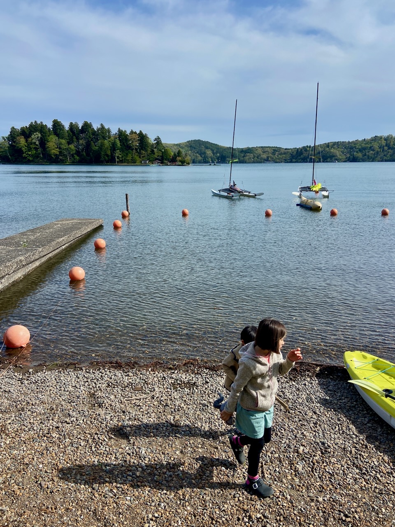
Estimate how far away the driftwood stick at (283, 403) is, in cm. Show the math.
Endpoints: (275, 396), (289, 410)
Physical size ~ 30.9 cm
Size in the image = sqrt((289 - 275)**2 + (410 - 396)**2) = 20 px
Focal length ~ 360 px
Depth = focal length * physical size / size in the image = 360 * 30.9 / 20 = 556.2 cm
